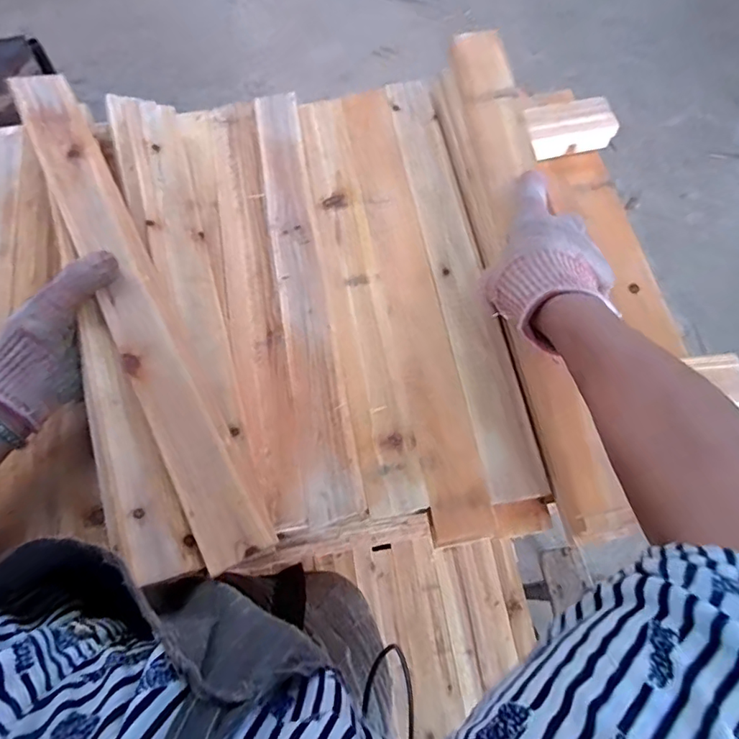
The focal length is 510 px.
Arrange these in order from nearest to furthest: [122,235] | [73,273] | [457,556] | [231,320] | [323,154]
1. [73,273]
2. [122,235]
3. [231,320]
4. [323,154]
5. [457,556]

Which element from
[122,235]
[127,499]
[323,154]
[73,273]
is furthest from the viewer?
[323,154]

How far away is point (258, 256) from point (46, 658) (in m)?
0.391

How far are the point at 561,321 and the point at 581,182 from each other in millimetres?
381

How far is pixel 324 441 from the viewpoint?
0.446 meters

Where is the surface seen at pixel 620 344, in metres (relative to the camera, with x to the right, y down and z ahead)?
(0.148, -0.015, 0.299)

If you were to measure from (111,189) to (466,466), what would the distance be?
1.311 ft

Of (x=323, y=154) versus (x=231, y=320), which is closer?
(x=231, y=320)

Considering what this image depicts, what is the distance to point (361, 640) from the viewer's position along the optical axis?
0.611m

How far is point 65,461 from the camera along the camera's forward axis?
44.0cm

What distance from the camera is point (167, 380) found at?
1.293 ft

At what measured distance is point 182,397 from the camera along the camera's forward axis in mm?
391

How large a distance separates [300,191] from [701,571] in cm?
48.5

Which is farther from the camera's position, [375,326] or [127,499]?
[375,326]

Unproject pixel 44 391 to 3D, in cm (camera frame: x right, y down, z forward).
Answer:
(-25.3, 1.7, 39.5)

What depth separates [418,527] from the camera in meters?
1.337

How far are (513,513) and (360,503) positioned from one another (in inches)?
5.09

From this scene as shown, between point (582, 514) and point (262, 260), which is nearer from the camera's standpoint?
point (582, 514)

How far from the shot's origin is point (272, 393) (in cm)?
46.2

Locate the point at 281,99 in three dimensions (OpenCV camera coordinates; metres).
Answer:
(-0.103, -0.315, 0.592)

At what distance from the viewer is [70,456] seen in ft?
1.446

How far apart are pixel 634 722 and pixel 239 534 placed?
0.266m

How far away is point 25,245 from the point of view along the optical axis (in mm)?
516
